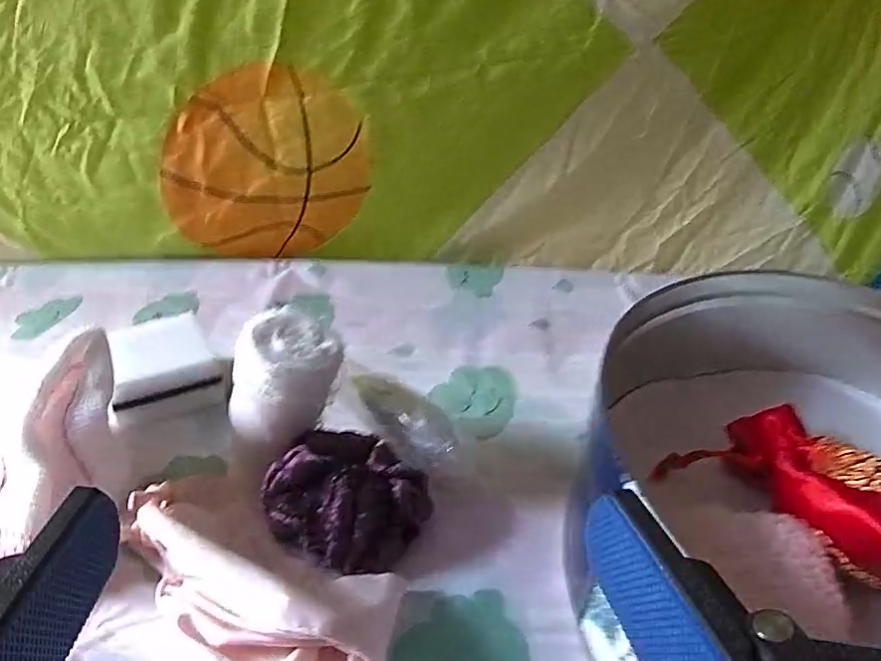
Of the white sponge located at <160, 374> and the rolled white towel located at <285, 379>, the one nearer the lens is the rolled white towel.
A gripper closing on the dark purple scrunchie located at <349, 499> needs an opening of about 0.06 metres.
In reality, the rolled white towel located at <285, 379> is 0.04 metres wide.
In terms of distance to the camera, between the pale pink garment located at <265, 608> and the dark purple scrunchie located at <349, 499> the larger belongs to the dark purple scrunchie.
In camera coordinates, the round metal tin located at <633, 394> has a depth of 0.26 metres.
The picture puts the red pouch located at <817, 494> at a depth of 0.15 metres.
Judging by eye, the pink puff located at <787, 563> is 0.14 metres from the camera.
